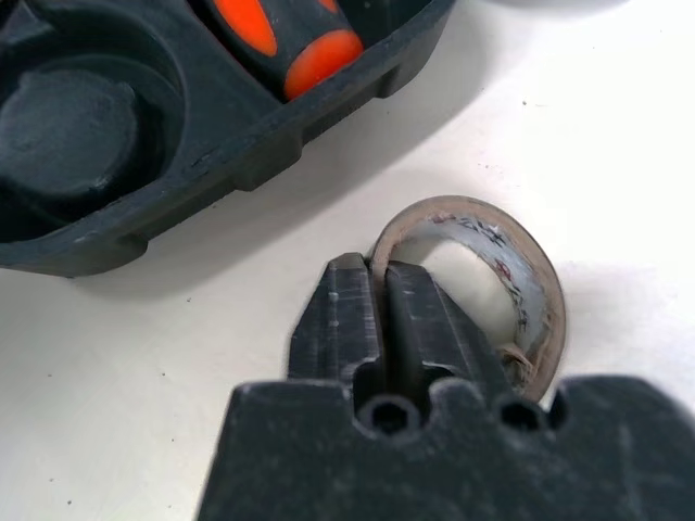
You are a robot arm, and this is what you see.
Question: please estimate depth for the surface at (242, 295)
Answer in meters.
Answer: 0.11 m.

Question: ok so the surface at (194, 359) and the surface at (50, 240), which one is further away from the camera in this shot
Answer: The surface at (194, 359).

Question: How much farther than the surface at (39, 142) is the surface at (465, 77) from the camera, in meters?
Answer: 0.03 m.

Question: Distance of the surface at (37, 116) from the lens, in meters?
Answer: 0.10 m.

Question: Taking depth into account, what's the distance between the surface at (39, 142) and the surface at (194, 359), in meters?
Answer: 0.06 m.

